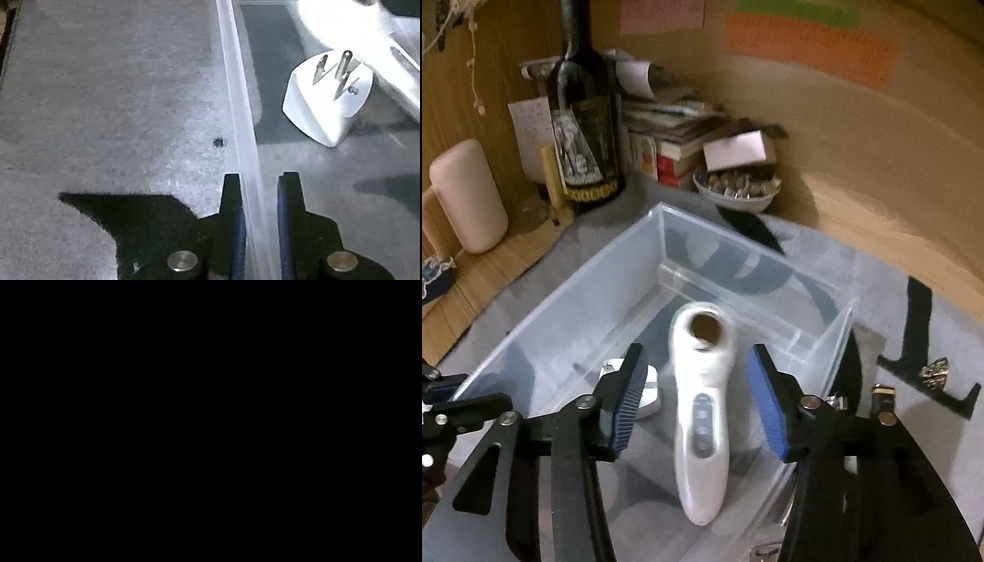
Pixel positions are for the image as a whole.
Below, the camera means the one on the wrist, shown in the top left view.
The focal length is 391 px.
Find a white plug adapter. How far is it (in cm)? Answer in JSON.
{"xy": [327, 100], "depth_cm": 18.0}
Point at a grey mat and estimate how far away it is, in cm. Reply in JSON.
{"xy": [112, 71], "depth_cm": 21.1}
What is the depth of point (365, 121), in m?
0.21
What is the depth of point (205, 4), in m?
0.26
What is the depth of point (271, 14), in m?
0.26
